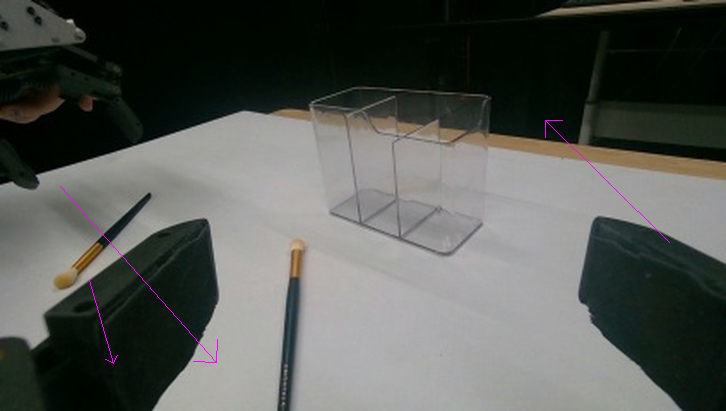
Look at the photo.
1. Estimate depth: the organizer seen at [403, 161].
254 mm
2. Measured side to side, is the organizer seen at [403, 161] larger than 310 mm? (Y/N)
N
